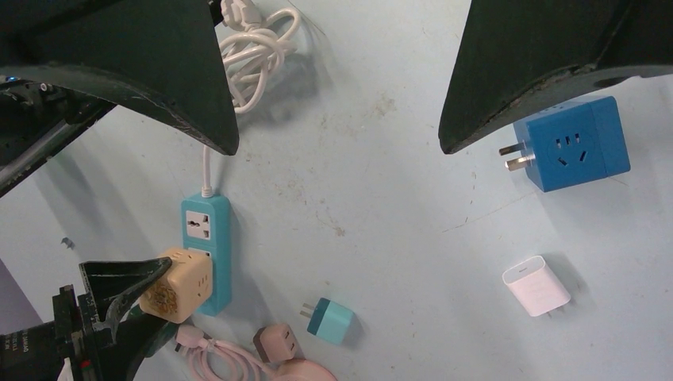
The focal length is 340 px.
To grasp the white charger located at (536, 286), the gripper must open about 4.1cm.
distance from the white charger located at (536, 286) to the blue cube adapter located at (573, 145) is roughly 14.3cm
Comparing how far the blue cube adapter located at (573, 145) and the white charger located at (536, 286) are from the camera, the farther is the white charger.
